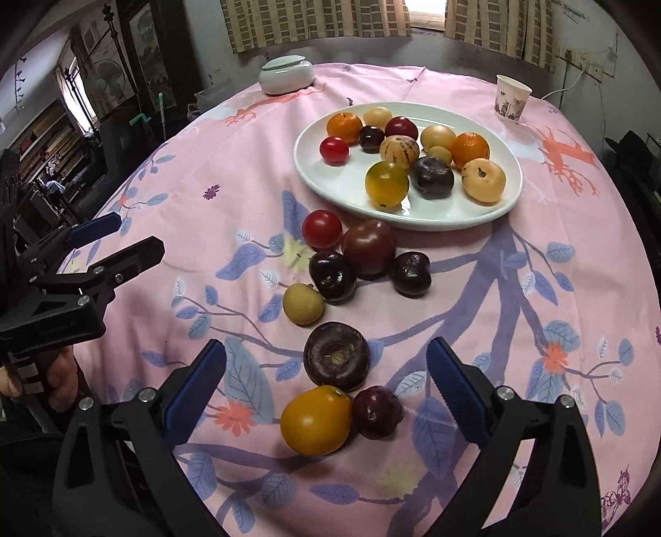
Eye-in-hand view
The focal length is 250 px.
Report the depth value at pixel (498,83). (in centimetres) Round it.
about 28 centimetres
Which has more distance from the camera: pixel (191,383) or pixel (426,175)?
pixel (426,175)
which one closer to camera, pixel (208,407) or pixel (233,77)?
pixel (208,407)
